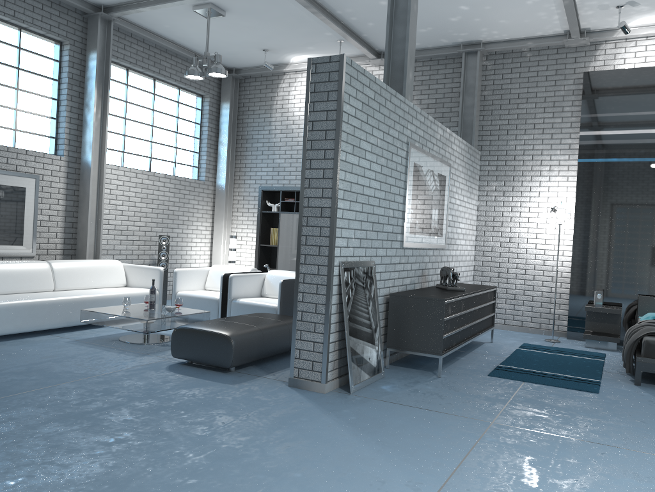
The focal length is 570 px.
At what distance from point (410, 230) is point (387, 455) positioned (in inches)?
115

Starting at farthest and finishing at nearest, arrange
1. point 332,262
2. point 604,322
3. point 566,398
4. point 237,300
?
1. point 604,322
2. point 237,300
3. point 566,398
4. point 332,262

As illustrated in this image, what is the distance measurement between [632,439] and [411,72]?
368cm

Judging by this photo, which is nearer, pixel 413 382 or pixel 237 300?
pixel 413 382

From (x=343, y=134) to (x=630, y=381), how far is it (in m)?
3.49

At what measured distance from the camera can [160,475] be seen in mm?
2653

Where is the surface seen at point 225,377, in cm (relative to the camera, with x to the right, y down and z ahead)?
(-81, 104, 449)

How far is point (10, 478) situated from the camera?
253cm

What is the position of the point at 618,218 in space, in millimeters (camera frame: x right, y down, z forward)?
(3691, -344, 7186)

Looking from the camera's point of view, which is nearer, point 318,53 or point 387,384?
point 387,384

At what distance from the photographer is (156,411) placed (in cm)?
356

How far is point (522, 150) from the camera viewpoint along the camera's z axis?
7880 mm

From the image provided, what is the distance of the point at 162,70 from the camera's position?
28.9 feet

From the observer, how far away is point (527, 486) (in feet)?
9.05

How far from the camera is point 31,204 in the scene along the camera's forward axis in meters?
6.97

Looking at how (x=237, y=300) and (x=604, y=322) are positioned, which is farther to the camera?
(x=604, y=322)

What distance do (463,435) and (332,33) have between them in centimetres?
614

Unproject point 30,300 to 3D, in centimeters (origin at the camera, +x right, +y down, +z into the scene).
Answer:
(-292, 54, 557)

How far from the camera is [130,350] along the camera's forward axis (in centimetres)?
529

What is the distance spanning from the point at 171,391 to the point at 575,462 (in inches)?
104

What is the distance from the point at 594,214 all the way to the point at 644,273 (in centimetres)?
93

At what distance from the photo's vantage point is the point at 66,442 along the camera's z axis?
297cm

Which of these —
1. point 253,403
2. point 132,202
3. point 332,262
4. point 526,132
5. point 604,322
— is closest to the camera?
point 253,403
